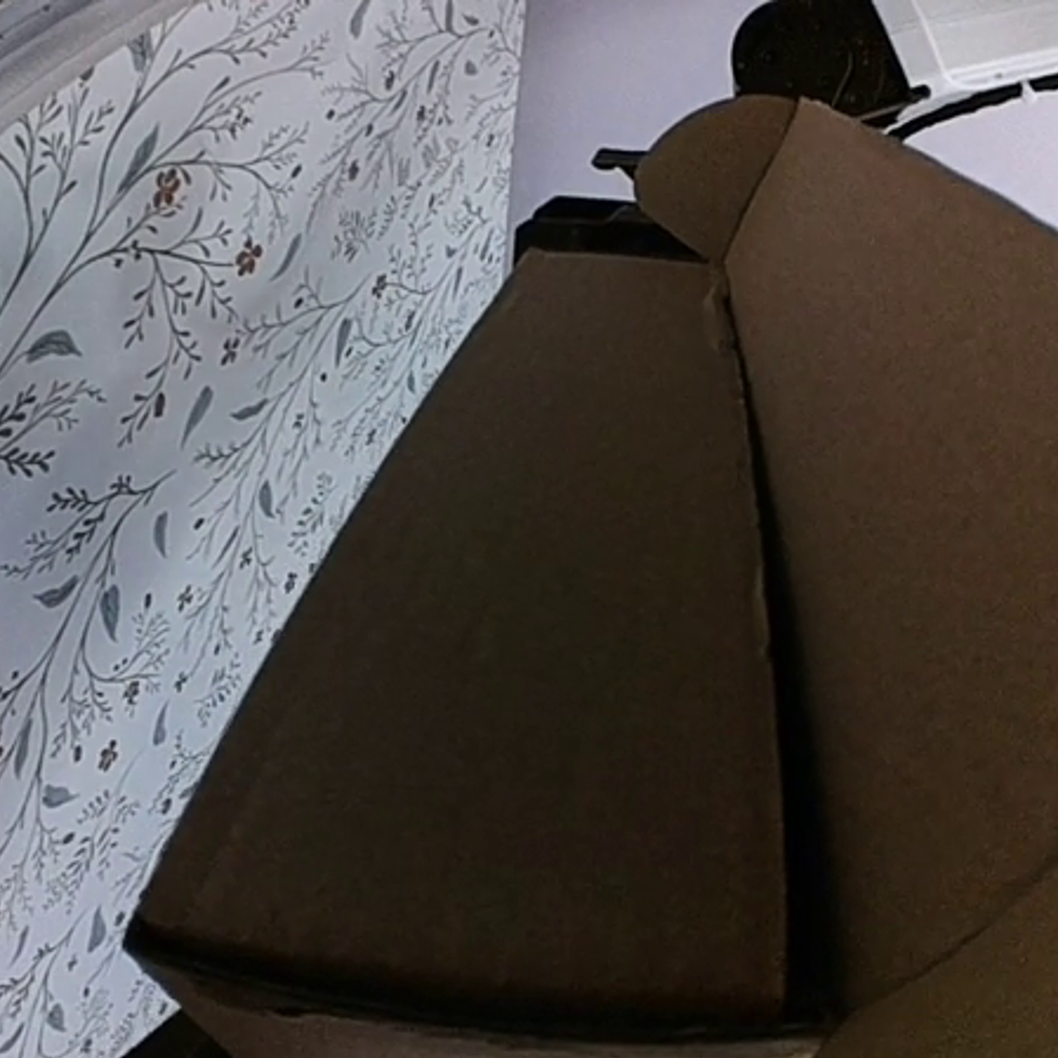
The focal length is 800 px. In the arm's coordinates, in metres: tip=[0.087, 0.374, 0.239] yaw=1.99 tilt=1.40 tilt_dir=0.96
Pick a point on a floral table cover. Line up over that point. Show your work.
Floral table cover: at (142, 342)
Going straight down, the gripper lands: left of the image
Error right in the image ≈ 0.101 m
Error up in the image ≈ -0.167 m
Image right, in the arm's axes = (cos(yaw), sin(yaw)) = (cos(1.99), sin(1.99)) = (-0.407, 0.913)
Image up, in the arm's axes = (-sin(yaw), cos(yaw)) = (-0.913, -0.407)
Move = error right × image right + error up × image up = 0.101 × (-0.407, 0.913) + (-0.167) × (-0.913, -0.407) = (0.111, 0.160) m
Target = tip + move = (0.087, 0.374) + (0.111, 0.160) = (0.198, 0.534) m
Distance to move = √(0.111² + 0.160²) = 0.195 m
Lined up already (within 0.02 m)? 0.195 ≥ 0.02, so no
